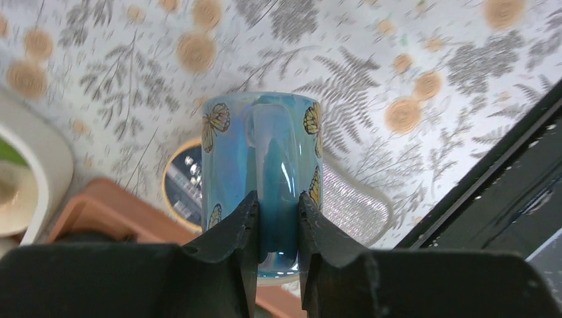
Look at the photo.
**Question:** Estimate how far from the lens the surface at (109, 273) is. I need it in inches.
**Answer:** The camera sees the surface at (109, 273) at a depth of 1.3 inches.

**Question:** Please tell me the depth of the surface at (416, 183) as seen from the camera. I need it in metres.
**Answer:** The camera sees the surface at (416, 183) at a depth of 0.348 metres.

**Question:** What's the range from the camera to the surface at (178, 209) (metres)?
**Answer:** From where the picture was taken, the surface at (178, 209) is about 0.305 metres away.

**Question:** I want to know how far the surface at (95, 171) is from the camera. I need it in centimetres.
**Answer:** Relative to the camera, the surface at (95, 171) sits at a depth of 33.0 centimetres.

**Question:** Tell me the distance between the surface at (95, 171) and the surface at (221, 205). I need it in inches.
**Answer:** The distance separating the surface at (95, 171) and the surface at (221, 205) is roughly 9.8 inches.

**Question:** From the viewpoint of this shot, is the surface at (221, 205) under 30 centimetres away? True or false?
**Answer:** true

